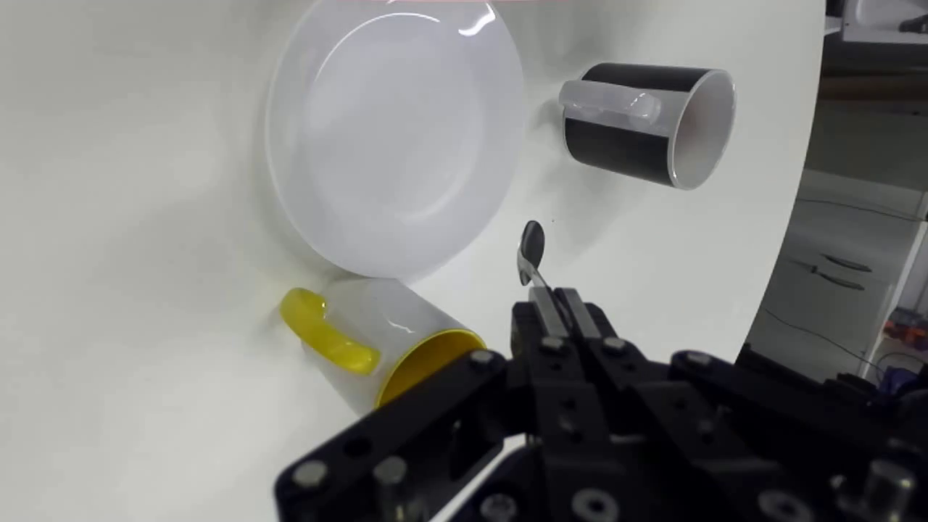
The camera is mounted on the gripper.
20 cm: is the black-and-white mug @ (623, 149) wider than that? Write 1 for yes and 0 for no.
0

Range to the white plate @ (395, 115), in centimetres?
about 30.9 cm

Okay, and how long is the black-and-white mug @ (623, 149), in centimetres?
about 13.2 cm

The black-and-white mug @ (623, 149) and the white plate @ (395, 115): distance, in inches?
about 7.1 in

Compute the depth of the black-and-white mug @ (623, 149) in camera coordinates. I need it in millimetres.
about 377 mm

